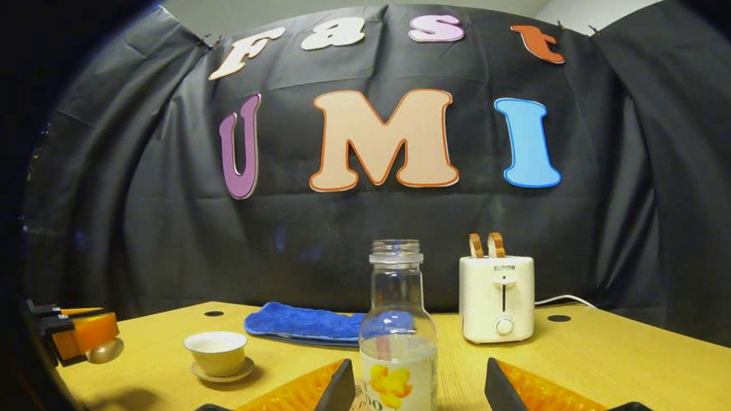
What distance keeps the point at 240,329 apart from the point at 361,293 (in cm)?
34.7

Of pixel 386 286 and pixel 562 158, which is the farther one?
pixel 562 158

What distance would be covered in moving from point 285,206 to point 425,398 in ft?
2.140

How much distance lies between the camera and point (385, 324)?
0.156 m

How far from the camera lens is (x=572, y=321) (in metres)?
0.368

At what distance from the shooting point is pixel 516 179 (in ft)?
1.882

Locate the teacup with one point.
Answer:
(217, 350)

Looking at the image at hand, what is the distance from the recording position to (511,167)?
581 millimetres

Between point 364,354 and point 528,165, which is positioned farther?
point 528,165

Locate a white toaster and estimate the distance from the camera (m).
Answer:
(497, 298), 0.359 m

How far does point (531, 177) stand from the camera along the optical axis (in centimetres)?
56.4

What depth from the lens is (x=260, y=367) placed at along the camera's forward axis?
0.945 feet

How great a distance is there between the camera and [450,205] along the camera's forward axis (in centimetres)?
61.0

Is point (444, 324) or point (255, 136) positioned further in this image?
point (255, 136)

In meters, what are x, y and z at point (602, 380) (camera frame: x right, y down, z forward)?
(0.287, 0.229, 0.122)

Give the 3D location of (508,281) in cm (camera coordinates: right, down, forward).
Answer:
(23.2, 13.3, 35.0)

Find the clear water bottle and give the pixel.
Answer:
(397, 355)

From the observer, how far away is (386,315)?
0.161m

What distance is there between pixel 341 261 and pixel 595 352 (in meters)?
0.627

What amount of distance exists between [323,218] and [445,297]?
400 mm
